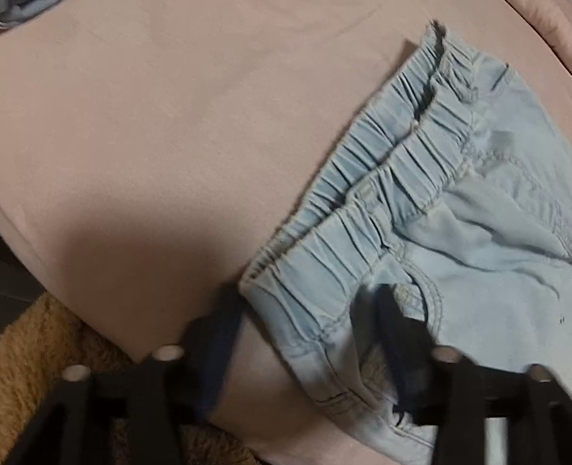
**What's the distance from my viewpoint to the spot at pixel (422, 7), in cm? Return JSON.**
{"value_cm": 24.4}

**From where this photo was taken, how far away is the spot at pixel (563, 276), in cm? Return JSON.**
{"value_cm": 17.0}

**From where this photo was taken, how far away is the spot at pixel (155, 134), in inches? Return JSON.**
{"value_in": 5.1}

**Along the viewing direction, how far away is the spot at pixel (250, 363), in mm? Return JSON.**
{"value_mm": 116}

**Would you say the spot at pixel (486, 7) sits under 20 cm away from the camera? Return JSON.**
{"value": false}

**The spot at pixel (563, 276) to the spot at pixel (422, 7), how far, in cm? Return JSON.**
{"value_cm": 27.7}

